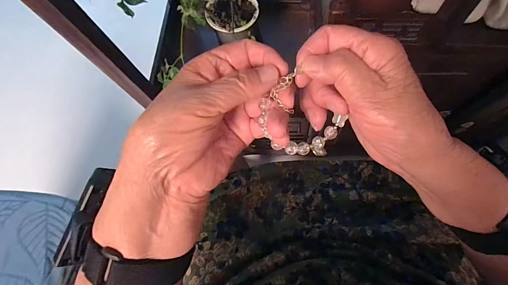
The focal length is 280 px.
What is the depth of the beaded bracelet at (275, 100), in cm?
20.0
